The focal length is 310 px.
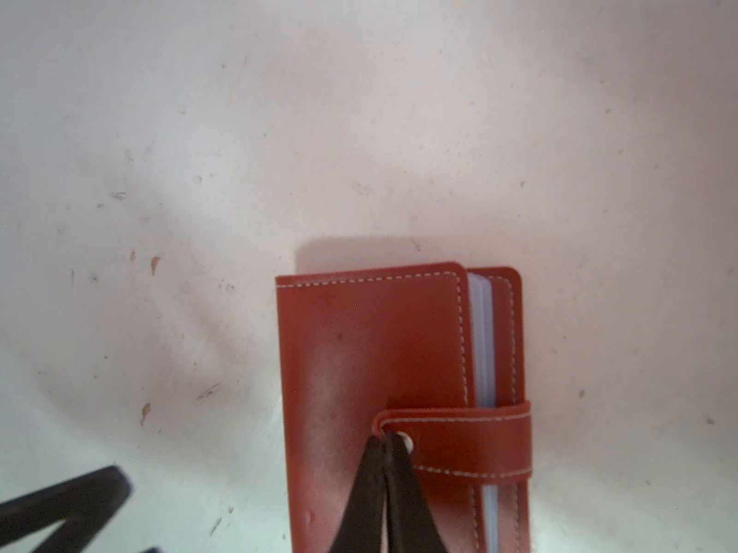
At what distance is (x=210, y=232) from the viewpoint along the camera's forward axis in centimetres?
13.4

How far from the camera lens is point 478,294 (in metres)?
0.101

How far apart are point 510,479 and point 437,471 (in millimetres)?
22

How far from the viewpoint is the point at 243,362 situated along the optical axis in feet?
0.433

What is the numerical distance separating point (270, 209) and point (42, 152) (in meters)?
0.127

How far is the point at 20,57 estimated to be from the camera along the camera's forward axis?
0.524ft

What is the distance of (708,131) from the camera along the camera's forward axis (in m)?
0.090

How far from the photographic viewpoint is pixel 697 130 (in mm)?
91

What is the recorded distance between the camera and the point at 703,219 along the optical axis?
0.091 metres

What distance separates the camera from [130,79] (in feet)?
0.467

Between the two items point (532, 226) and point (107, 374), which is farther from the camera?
point (107, 374)

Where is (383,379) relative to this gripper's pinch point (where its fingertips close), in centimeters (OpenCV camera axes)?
(0.0, -1.7, 1.1)

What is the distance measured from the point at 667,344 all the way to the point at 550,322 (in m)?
0.035

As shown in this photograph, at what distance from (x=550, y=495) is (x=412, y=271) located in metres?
0.087

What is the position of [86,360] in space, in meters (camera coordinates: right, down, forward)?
(-0.133, 0.037, 0.153)

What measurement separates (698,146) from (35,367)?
11.34 inches

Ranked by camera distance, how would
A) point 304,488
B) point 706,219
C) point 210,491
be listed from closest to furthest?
point 706,219 → point 304,488 → point 210,491

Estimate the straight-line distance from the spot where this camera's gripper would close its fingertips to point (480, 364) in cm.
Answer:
4.0

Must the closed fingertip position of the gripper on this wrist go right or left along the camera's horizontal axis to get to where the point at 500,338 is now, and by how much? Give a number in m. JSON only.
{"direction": "right", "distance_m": 0.040}

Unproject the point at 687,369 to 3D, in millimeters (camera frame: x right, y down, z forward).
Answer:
(101, 27, 93)

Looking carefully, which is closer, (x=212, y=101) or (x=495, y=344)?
(x=495, y=344)

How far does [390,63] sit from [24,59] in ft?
0.603

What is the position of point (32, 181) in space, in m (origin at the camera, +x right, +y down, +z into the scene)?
(-0.165, -0.044, 0.159)

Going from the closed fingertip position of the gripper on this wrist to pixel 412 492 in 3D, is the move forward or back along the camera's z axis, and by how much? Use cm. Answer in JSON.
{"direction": "back", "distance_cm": 2.6}

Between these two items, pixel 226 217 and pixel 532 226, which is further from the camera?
pixel 226 217

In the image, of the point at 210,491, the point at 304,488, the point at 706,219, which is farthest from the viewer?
the point at 210,491

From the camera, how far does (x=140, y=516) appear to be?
0.483ft
